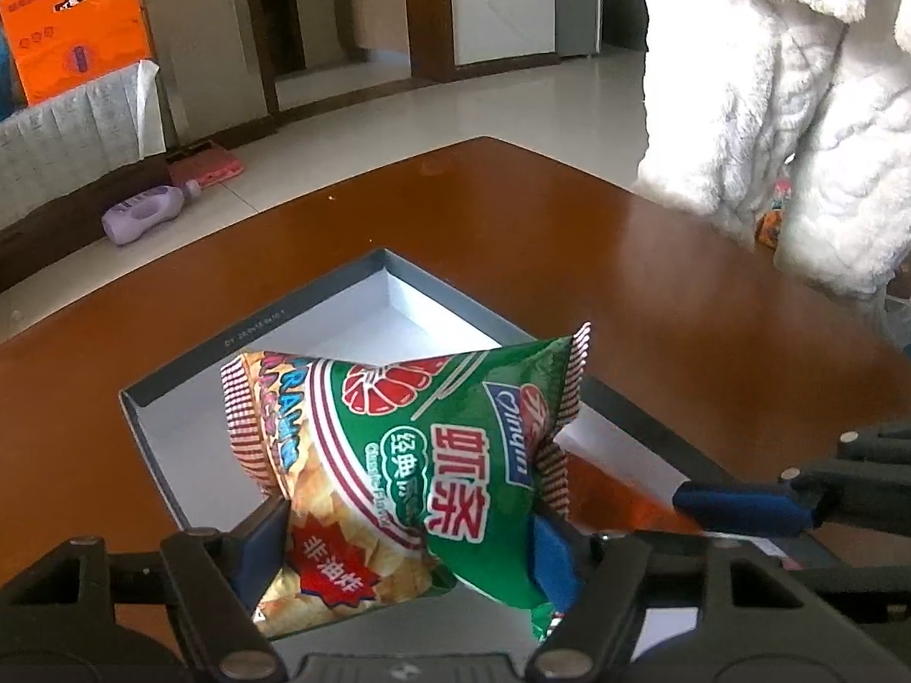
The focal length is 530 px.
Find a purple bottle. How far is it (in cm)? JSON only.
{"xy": [156, 205], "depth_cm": 147.0}
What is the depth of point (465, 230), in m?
0.406
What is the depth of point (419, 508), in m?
0.115
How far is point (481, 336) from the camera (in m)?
0.269
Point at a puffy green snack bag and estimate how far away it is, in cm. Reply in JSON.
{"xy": [402, 464], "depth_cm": 11.8}
